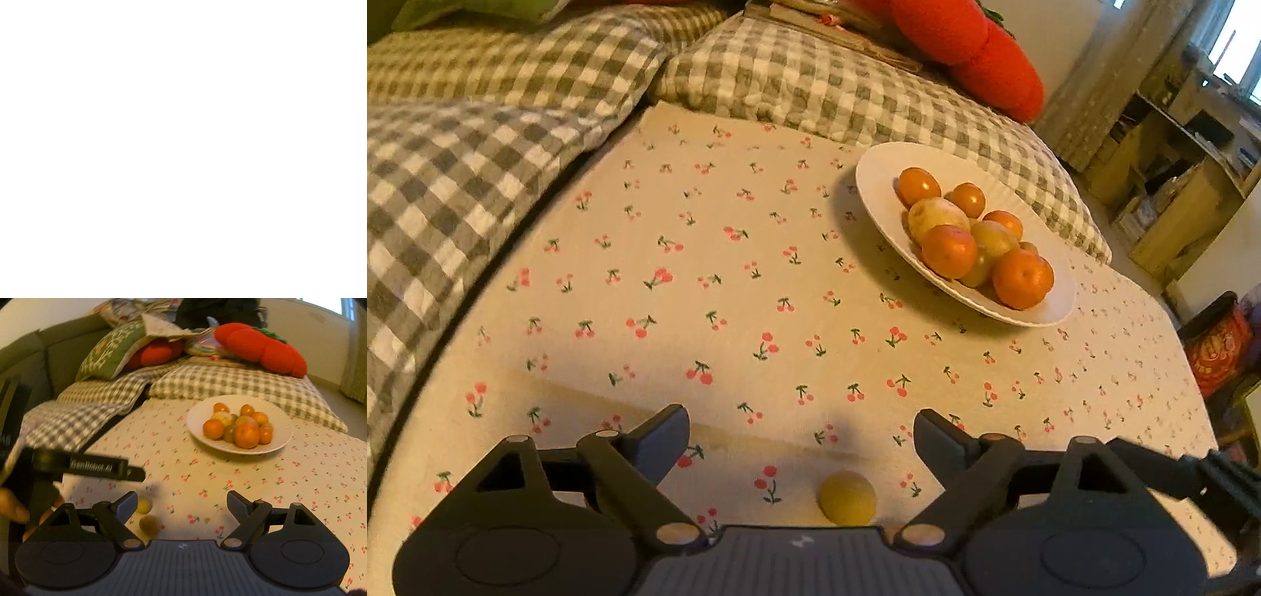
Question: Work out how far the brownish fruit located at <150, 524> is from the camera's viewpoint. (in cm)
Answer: about 20.3 centimeters

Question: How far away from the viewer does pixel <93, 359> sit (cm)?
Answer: about 51.6 centimeters

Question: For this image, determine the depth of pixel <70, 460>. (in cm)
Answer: about 11.6 centimeters

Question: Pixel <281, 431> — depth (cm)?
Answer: about 28.6 centimeters

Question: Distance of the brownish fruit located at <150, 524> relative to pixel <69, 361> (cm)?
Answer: about 91.4 centimeters

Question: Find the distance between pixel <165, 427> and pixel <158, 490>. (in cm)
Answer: about 17.5 centimeters

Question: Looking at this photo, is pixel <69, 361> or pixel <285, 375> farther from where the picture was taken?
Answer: pixel <69, 361>

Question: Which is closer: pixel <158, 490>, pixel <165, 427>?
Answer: pixel <158, 490>

